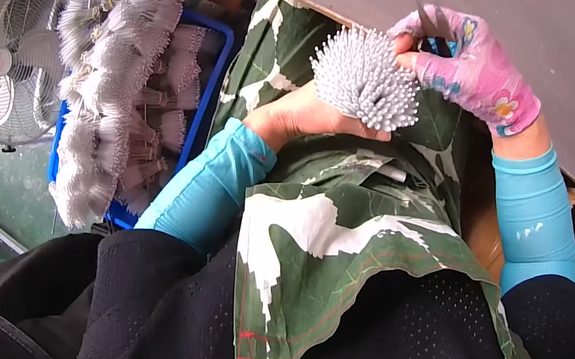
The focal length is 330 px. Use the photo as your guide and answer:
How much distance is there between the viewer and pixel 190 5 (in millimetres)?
837

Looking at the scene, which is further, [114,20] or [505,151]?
[114,20]

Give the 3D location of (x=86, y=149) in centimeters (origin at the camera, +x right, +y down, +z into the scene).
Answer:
(-43.1, -5.2, 60.7)

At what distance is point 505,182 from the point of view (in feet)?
0.86

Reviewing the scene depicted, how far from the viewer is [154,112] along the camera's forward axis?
0.76 metres

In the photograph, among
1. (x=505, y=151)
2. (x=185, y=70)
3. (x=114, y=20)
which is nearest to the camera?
(x=505, y=151)

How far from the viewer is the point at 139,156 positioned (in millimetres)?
756

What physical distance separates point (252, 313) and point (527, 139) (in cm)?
25.0

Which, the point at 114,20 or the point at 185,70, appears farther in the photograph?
the point at 185,70

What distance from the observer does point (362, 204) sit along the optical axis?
285 mm

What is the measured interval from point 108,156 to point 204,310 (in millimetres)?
574

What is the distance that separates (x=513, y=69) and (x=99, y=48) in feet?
2.17

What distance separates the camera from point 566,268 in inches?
9.14

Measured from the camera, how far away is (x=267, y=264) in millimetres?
200

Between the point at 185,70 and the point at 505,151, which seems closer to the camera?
the point at 505,151

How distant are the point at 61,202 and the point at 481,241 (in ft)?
2.82

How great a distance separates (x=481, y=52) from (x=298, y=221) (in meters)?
0.19

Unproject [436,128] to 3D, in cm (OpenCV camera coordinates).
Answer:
(19.4, -6.4, 39.4)

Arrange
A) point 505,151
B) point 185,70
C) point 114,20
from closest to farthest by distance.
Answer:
point 505,151 → point 114,20 → point 185,70

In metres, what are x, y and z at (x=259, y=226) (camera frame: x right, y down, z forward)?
(-0.019, 0.032, 0.220)

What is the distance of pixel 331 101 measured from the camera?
255mm

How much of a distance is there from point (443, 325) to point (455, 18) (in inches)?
8.93

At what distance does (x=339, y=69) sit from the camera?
0.832ft
